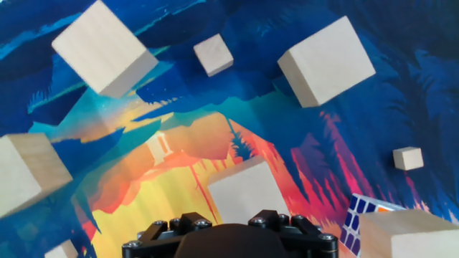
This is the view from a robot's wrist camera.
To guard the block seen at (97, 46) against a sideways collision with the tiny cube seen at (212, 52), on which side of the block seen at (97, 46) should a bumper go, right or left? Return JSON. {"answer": "right"}
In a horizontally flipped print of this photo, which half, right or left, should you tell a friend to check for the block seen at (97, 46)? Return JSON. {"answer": "right"}
